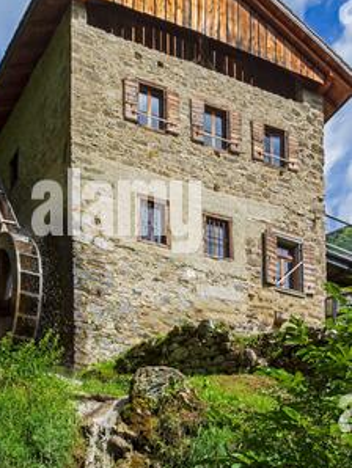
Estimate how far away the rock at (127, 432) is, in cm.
1024.2
